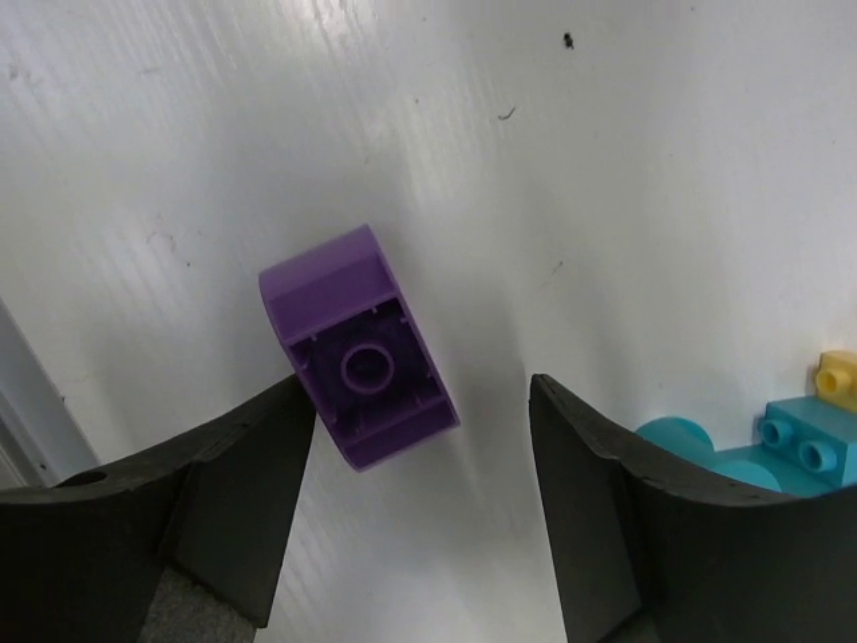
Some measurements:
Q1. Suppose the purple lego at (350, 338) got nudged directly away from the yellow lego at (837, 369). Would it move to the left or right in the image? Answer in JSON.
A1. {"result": "left"}

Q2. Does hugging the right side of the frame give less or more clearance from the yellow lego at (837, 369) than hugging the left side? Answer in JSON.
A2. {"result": "less"}

